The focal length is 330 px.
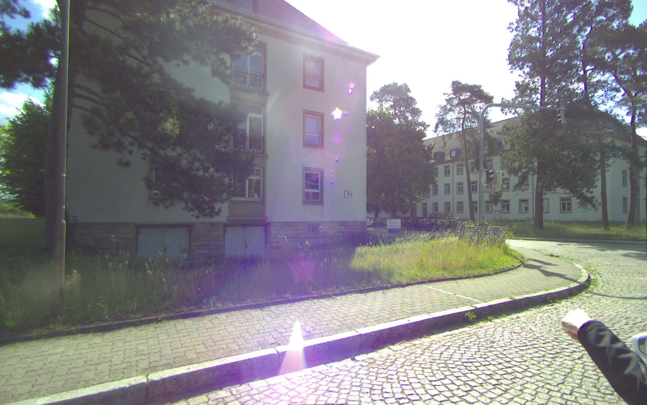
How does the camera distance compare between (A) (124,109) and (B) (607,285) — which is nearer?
(A) (124,109)

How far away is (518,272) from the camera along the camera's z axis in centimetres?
834

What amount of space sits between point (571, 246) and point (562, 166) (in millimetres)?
9561

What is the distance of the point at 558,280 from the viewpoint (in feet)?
24.5

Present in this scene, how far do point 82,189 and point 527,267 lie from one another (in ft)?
57.9

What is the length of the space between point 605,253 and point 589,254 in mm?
586

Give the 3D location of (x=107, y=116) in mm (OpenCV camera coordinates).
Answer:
(-4466, -1738, 6784)

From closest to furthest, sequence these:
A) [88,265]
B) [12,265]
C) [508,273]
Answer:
[12,265], [88,265], [508,273]

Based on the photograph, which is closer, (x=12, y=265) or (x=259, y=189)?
(x=12, y=265)

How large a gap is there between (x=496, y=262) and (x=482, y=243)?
7.42ft

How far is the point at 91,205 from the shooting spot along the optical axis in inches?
592

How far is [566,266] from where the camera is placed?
32.0ft

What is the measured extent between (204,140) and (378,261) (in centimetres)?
570

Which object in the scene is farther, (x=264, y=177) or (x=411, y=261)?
(x=264, y=177)

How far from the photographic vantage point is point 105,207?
15318 mm

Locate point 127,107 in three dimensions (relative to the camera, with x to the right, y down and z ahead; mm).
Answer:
(-4328, -2042, 7221)

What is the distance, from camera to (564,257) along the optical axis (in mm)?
11909

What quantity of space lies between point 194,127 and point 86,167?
9.35 metres

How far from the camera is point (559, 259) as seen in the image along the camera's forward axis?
11.4 metres

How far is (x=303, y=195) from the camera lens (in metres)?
20.7

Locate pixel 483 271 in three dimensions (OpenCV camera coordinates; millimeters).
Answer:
(3897, 1575, 8227)

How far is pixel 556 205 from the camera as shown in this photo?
1920 inches

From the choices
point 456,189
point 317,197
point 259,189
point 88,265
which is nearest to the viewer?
point 88,265
